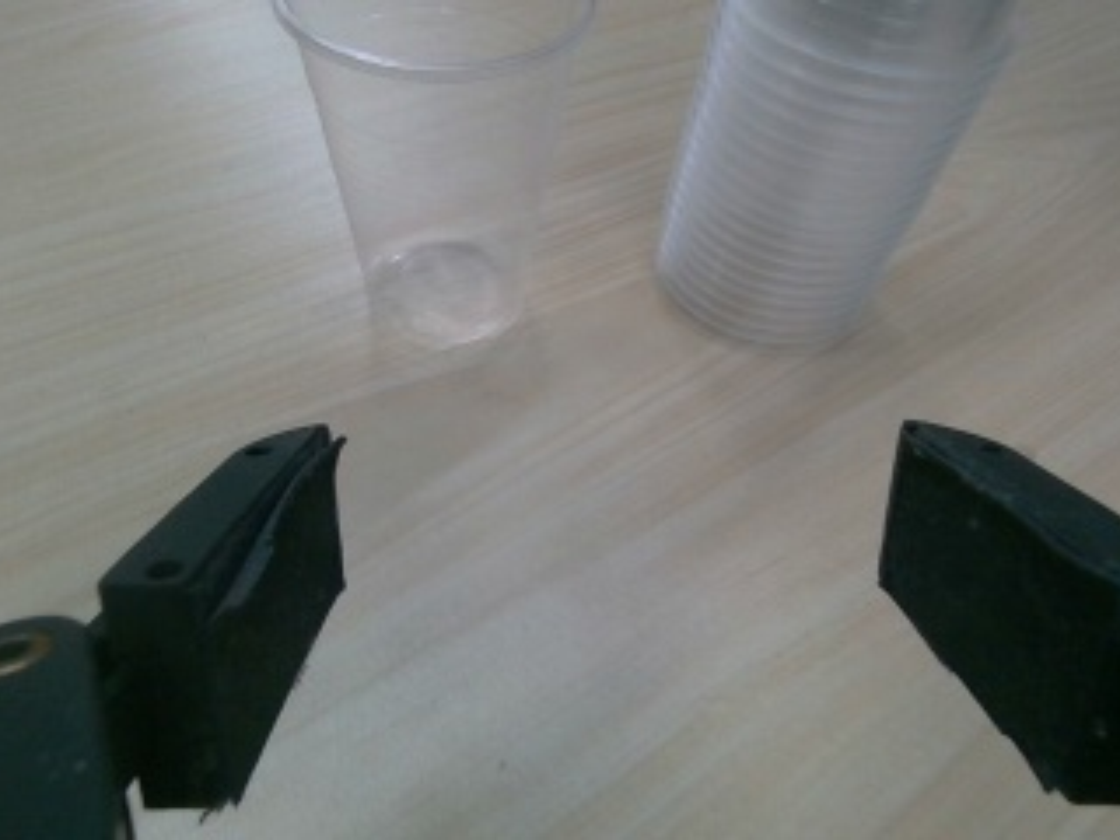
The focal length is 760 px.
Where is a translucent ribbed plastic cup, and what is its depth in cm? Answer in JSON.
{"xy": [845, 82], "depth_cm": 17.0}
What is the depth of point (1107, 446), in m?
0.227
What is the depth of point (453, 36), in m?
0.202
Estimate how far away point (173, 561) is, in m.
0.068
